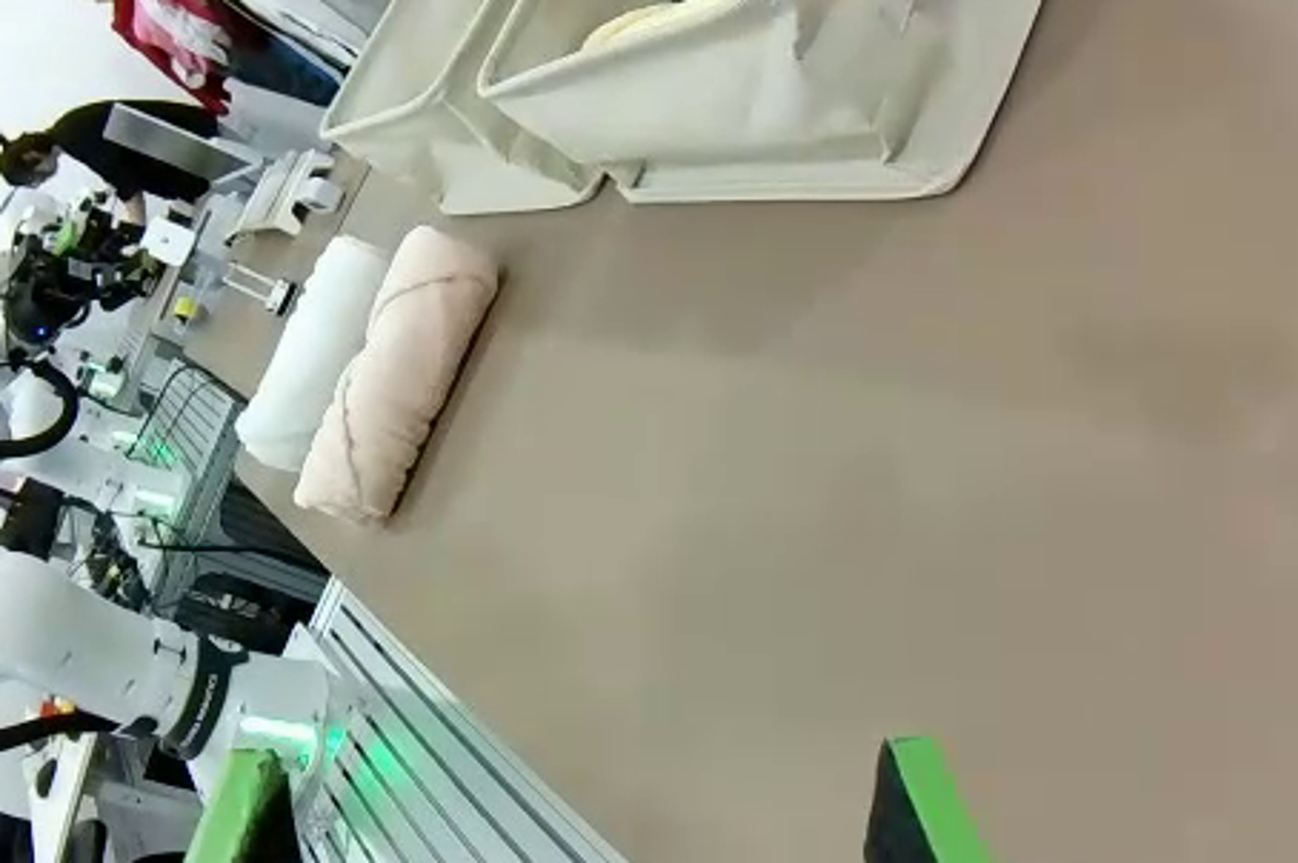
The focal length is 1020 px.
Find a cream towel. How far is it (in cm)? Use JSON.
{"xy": [438, 290], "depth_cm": 68.6}
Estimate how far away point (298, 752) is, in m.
1.009
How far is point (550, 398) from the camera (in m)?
0.613
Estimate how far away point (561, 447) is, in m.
0.586
